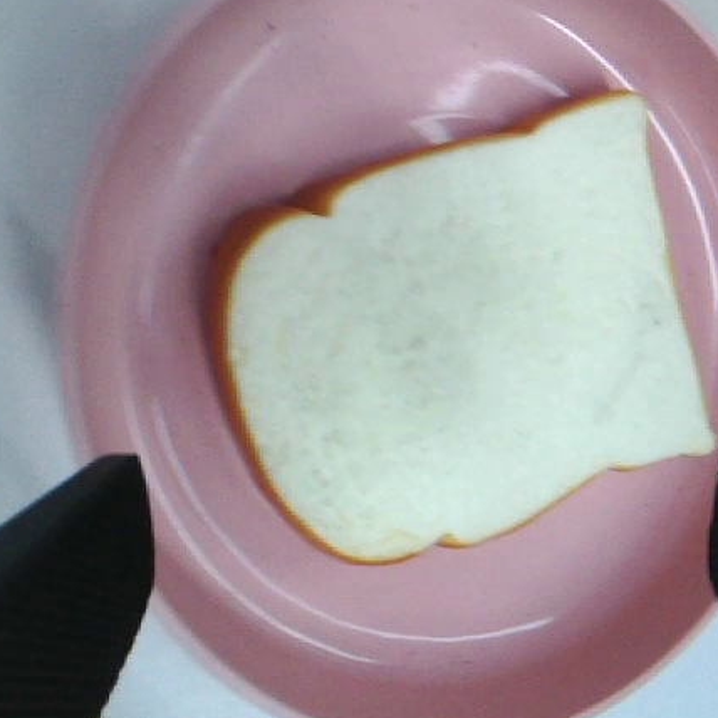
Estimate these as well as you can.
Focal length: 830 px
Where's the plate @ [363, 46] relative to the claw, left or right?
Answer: It's left for the plate.
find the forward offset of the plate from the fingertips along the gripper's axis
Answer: 4.7 inches or so.
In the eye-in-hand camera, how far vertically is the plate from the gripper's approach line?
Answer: 2.2 inches up in the wrist view.
